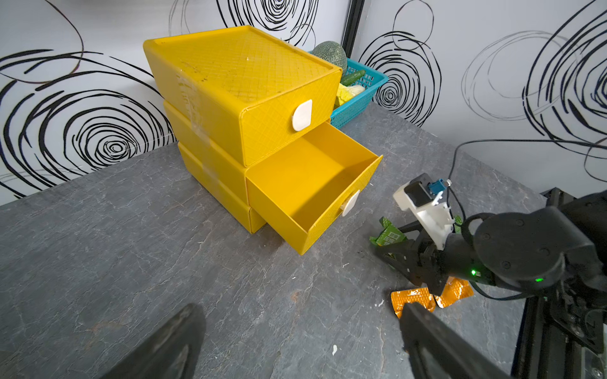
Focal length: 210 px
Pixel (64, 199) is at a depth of 38 cm.
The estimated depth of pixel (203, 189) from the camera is 43 cm.
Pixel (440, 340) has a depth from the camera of 7 cm.
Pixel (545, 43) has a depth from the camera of 48 cm.
